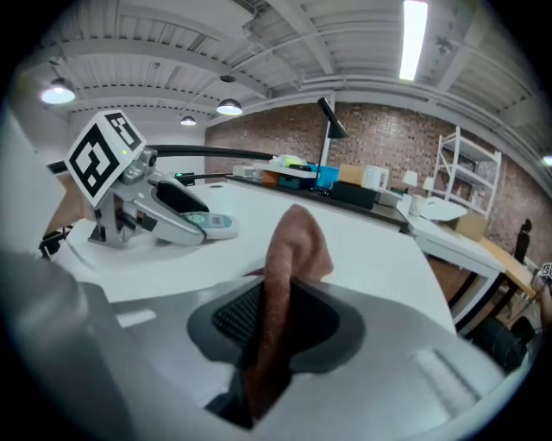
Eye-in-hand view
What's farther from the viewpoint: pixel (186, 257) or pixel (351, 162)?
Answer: pixel (351, 162)
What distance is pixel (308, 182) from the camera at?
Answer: 0.75 metres
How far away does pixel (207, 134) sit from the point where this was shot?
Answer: 5.23 metres
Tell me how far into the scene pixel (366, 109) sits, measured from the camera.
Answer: 1.84 metres
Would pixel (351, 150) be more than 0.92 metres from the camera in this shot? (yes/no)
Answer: yes
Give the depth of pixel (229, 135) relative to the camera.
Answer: 4.32 metres
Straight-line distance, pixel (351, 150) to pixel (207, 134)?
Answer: 6.29 metres
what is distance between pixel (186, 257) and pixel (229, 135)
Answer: 5.47 metres
